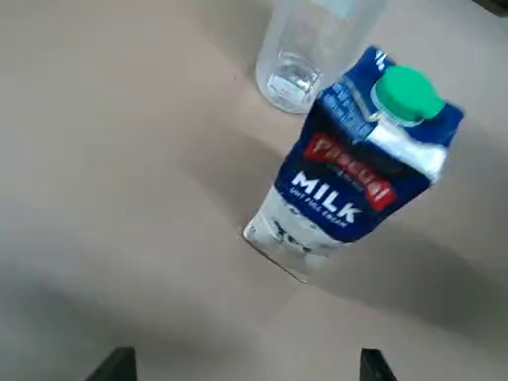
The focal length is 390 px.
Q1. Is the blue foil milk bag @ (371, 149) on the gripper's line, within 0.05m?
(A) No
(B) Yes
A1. (A)

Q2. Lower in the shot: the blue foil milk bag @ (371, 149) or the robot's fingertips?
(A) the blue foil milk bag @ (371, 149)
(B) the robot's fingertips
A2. (B)

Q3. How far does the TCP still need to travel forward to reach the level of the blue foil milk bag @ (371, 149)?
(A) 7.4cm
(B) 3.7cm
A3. (B)

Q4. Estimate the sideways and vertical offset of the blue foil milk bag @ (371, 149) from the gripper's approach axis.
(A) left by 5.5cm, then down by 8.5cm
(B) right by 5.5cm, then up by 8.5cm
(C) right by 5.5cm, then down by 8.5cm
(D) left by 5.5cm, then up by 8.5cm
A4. (B)

